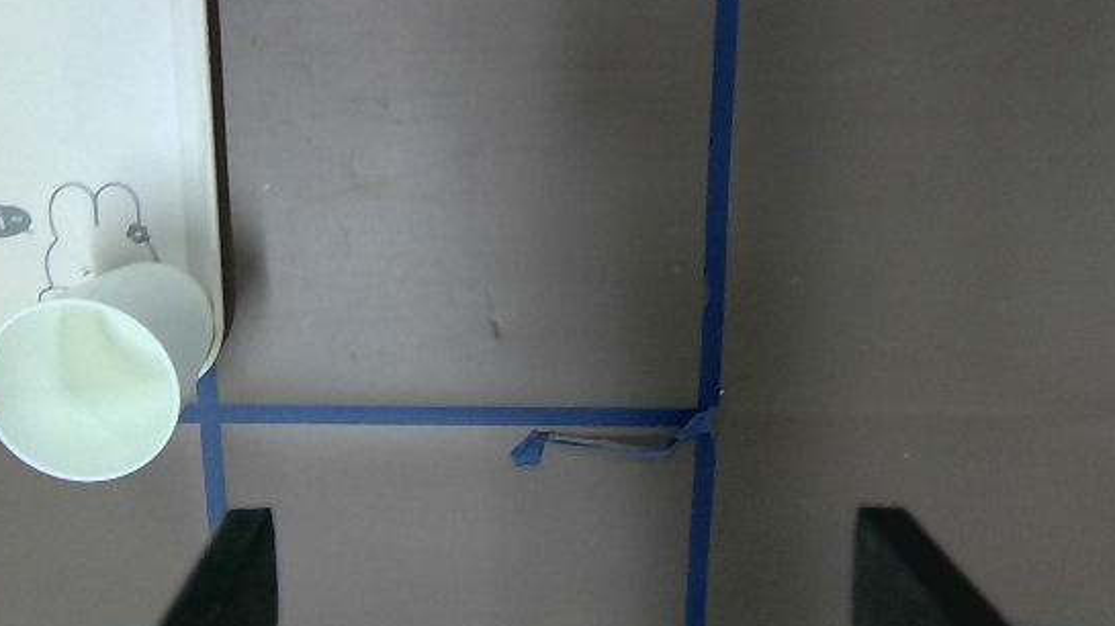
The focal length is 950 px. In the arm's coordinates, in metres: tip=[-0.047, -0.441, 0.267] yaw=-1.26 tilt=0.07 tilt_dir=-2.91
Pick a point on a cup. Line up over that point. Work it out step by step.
Cup: at (93, 371)
Going straight down, the gripper lands at: (534, 202)
Offset right in the picture ≈ -0.201 m
Offset up in the picture ≈ -0.071 m
Picture right, in the arm's axes = (cos(yaw), sin(yaw)) = (cos(-1.26), sin(-1.26)) = (0.306, -0.952)
Picture up, in the arm's axes = (-sin(yaw), cos(yaw)) = (0.952, 0.306)
Move = offset right * picture right + offset up * picture up = -0.201 * (0.306, -0.952) + (-0.071) * (0.952, 0.306) = (-0.129, 0.170) m
Target = tip + move = (-0.047, -0.441) + (-0.129, 0.170) = (-0.176, -0.271) m
Length of the move = sqrt((-0.129)^2 + 0.170^2) = 0.213 m
Lined up already (within 0.02 m)? 0.213 >= 0.02, so no
